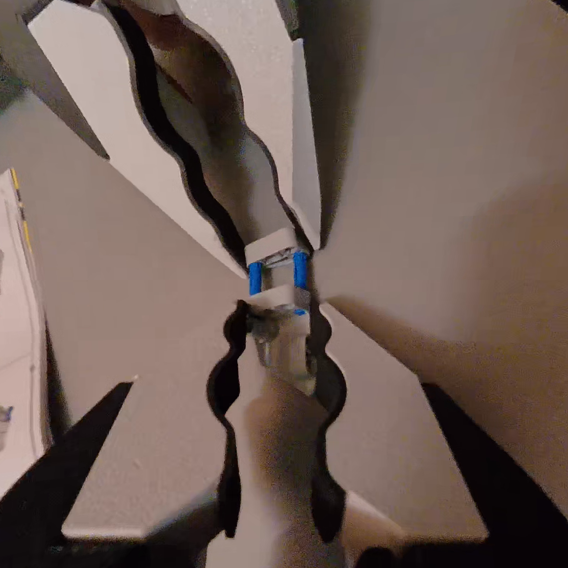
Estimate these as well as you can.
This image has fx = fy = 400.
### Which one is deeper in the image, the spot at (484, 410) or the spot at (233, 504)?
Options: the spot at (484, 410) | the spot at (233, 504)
the spot at (484, 410)

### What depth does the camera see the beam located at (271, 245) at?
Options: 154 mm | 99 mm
154 mm

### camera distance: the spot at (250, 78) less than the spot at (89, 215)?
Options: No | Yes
Yes

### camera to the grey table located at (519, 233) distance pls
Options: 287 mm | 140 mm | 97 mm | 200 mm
140 mm

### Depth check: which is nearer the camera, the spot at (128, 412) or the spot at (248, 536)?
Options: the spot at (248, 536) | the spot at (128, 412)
the spot at (128, 412)

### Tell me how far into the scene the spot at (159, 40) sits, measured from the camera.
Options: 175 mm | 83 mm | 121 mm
175 mm

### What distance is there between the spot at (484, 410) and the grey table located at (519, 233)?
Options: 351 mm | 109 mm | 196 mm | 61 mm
61 mm

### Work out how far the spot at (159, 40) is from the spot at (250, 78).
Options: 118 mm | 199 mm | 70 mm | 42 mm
70 mm

